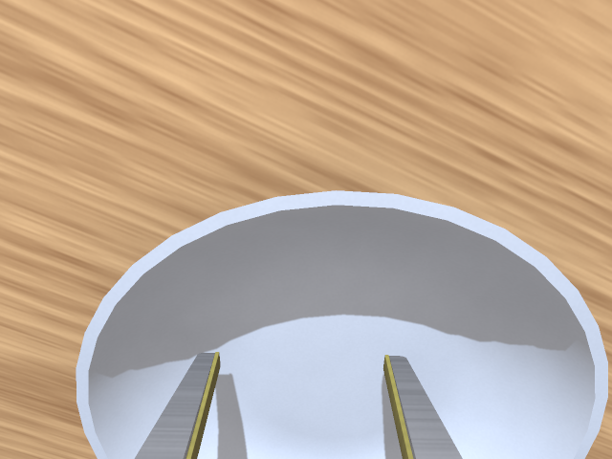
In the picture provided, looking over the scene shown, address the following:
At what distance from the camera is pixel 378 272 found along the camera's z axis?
113mm

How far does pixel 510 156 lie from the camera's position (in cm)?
10.3

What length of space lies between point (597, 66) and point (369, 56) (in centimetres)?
5.0

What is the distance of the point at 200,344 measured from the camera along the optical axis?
0.12 m

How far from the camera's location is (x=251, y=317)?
4.77 inches

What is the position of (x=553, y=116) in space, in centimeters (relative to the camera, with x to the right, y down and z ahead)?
(5.7, -2.6, 9.9)

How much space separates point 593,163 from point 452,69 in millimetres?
43

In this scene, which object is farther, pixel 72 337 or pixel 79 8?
pixel 72 337

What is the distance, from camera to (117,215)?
11.2 centimetres

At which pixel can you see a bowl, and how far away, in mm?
[332, 328], 122 mm

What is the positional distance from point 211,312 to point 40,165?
0.188ft

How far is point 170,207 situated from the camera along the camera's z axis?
0.365 ft

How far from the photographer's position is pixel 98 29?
0.305 ft

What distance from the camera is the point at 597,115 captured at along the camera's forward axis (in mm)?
99

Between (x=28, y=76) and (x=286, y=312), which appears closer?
(x=28, y=76)

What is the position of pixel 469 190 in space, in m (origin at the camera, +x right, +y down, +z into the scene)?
(0.041, -0.010, 0.107)

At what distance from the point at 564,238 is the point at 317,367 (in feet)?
0.25
